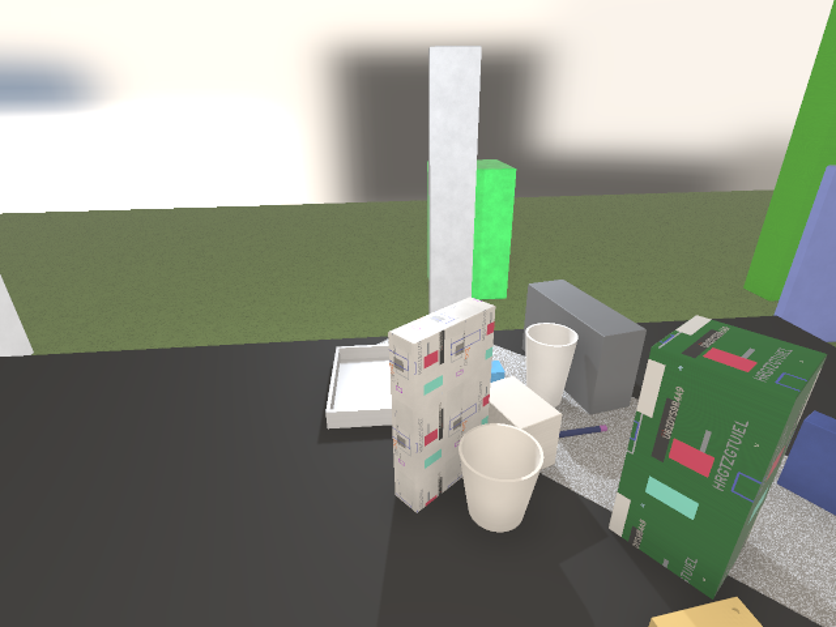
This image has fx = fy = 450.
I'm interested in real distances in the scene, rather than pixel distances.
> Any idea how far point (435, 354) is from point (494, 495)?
About 6 inches.
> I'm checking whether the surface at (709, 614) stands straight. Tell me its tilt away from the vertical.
About 90 deg.
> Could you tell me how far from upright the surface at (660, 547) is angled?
About 0 deg.
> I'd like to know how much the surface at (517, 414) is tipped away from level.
About 0 deg.
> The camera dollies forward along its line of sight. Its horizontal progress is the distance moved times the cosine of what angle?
About 25 deg.
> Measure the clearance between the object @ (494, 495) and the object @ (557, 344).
About 6 inches.
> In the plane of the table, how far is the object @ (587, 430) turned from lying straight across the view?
About 11 deg.
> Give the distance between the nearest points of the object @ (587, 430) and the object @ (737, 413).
About 4 inches.
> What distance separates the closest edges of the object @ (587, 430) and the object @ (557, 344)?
About 2 inches.
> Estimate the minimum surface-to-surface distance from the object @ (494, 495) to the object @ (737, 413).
About 3 inches.
